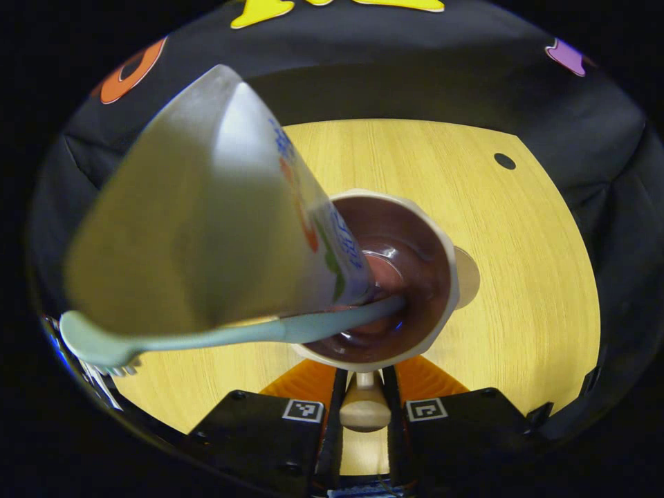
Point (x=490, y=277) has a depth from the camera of 0.260 m.
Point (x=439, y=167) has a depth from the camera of 0.336 m.
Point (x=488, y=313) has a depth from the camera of 0.240 m.
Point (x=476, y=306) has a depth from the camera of 0.248 m.
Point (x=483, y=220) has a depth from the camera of 0.299 m.
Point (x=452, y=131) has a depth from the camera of 0.356 m.
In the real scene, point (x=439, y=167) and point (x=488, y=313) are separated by 0.289 m, point to point.
